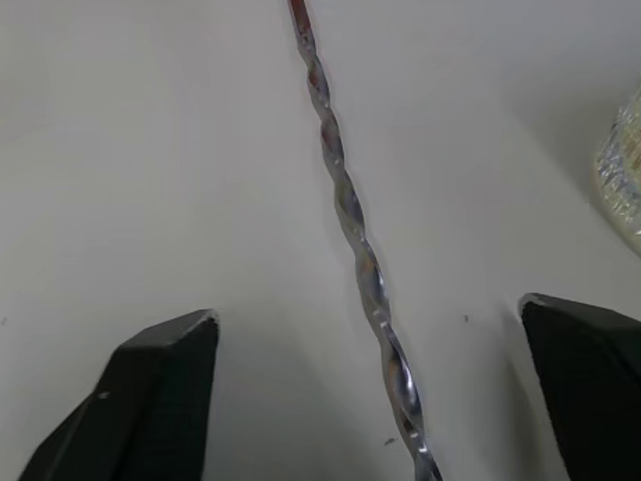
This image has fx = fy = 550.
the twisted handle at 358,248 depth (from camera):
120 mm
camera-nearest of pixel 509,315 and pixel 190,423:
Pixel 190,423
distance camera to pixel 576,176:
139 mm
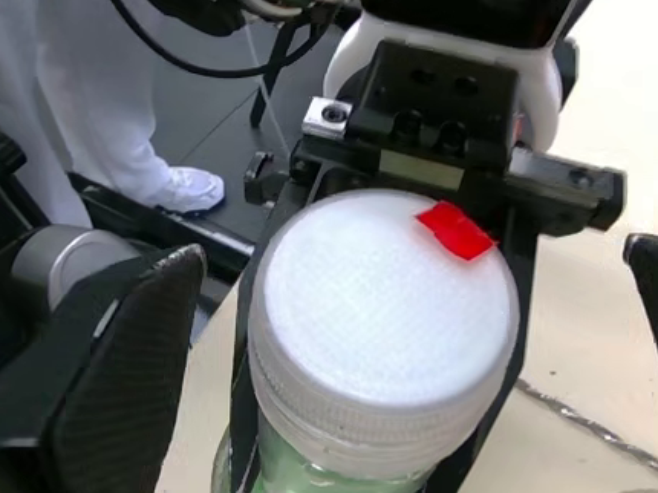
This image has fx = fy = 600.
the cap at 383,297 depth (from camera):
91 mm
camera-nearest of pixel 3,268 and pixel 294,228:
Pixel 294,228
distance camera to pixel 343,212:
97 mm
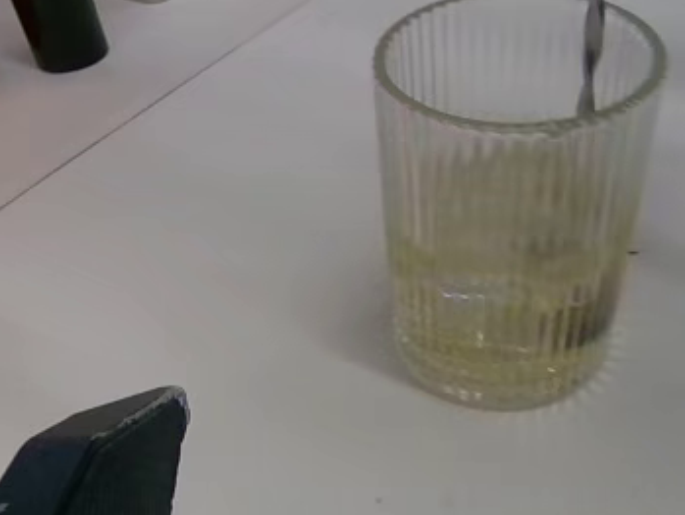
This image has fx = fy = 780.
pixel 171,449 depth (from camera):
95 mm
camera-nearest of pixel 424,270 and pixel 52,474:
Pixel 52,474
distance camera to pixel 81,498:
68 mm
